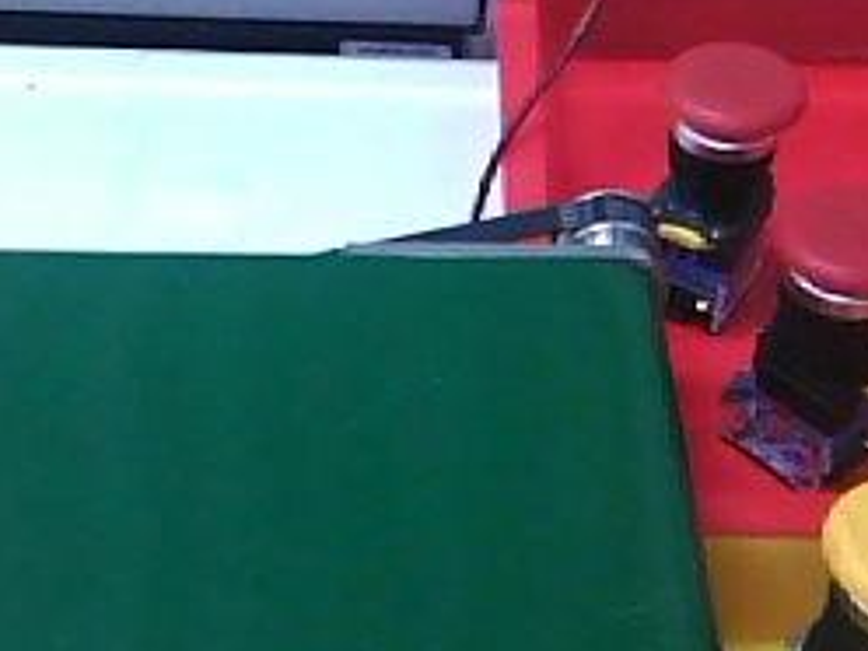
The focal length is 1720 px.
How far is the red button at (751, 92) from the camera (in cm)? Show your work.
Real size ≈ 3.5 cm
Edges: (670, 92), (806, 92)
Apparent size = 806 - 670 = 136 px
Depth = focal length × real size / apparent size = 1720 × 3.5 / 136 = 44.3 cm
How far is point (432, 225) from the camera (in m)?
0.538
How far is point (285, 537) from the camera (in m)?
0.360
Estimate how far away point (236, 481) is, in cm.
37.0
